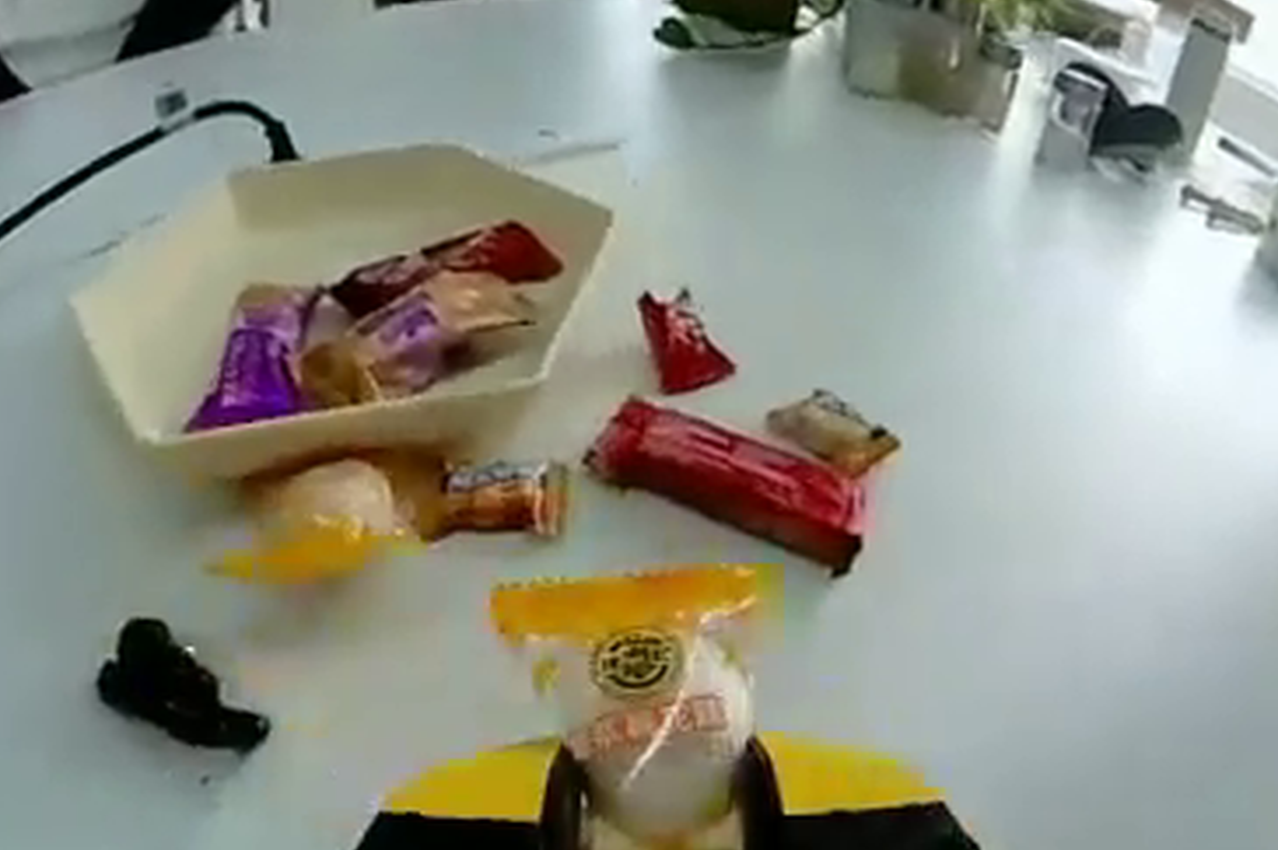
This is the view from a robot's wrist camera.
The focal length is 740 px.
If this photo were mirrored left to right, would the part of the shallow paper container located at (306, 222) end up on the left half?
no
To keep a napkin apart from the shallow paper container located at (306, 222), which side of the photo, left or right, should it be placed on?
right
